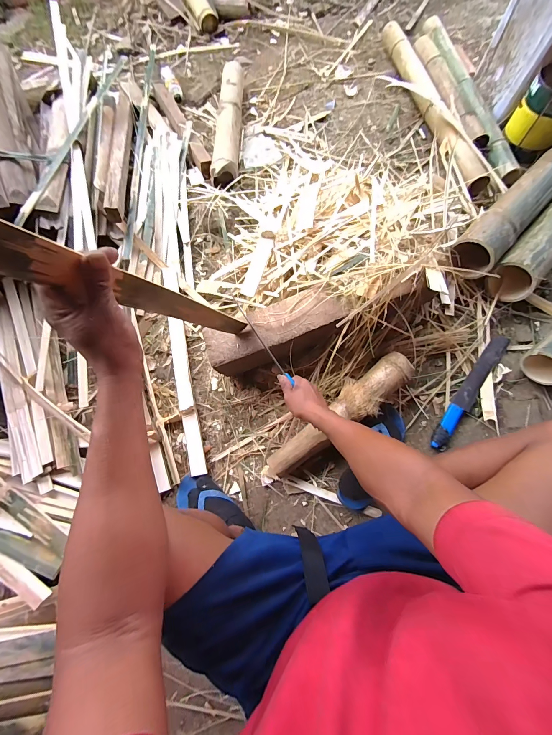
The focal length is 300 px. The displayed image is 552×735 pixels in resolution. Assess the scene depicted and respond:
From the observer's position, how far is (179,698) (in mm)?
637

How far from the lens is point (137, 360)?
0.315m

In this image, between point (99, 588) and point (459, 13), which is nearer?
point (99, 588)

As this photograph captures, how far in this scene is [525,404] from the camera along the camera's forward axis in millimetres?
806

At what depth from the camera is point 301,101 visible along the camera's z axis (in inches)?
49.60

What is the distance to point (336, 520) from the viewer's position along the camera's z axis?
2.410 feet

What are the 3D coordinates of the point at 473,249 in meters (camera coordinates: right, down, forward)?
(0.514, -0.308, 0.787)

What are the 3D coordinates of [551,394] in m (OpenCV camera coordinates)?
(0.735, 0.071, 0.805)

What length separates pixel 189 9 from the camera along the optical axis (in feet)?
4.913

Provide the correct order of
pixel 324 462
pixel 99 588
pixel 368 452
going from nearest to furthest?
pixel 99 588 < pixel 368 452 < pixel 324 462

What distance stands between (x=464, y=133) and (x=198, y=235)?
0.992m

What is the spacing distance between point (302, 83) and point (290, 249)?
1.075 metres

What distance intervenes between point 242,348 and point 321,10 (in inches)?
79.15

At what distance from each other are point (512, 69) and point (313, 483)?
1.573 metres

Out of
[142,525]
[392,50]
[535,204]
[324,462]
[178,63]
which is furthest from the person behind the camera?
[178,63]

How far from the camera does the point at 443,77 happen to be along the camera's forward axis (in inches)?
46.54

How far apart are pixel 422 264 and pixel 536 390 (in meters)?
0.494

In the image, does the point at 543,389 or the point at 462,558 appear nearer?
the point at 462,558

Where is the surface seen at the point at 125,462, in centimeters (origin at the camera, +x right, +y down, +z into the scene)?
(-14.5, 9.2, 29.1)

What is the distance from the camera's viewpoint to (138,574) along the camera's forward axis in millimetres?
262

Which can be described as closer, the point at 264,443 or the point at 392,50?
the point at 264,443

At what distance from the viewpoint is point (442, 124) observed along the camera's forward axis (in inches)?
42.80

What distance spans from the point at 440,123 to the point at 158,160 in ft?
3.342
